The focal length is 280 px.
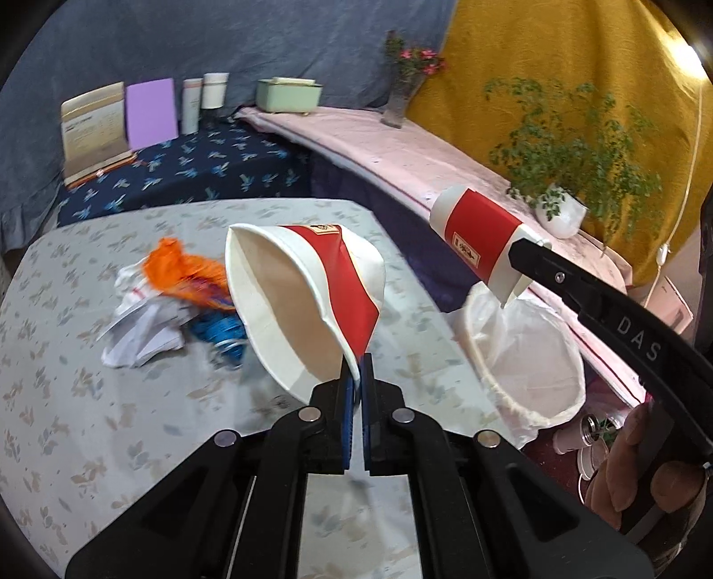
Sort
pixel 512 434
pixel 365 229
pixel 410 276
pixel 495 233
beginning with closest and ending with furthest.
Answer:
1. pixel 495 233
2. pixel 512 434
3. pixel 410 276
4. pixel 365 229

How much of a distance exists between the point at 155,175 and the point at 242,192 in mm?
241

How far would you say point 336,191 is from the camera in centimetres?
79.1

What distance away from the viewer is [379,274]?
5.96 inches

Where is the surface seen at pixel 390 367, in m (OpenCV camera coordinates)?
(0.034, 0.078, 0.266)

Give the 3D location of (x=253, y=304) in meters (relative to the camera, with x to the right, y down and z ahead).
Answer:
(-0.047, 0.007, 0.120)

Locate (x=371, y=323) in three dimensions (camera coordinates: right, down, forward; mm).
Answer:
(7, 17, 135)

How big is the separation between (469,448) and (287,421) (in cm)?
5.4

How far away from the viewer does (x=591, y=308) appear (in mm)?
69

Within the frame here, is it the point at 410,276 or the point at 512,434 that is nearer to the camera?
the point at 512,434

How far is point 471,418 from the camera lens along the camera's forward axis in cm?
24.2

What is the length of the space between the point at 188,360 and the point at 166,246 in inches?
4.07

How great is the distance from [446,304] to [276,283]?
685 millimetres

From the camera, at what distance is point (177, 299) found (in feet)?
0.644

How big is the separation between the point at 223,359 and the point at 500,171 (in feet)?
3.679

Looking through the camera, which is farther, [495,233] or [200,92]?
[200,92]

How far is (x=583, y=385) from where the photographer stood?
11.43 inches

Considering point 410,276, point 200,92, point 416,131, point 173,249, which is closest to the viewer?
point 173,249

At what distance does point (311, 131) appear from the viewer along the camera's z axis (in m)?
0.615

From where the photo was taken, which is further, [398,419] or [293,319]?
[293,319]

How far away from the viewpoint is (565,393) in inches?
12.54

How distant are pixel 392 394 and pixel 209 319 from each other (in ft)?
0.631

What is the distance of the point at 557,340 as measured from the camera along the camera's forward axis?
0.381 m
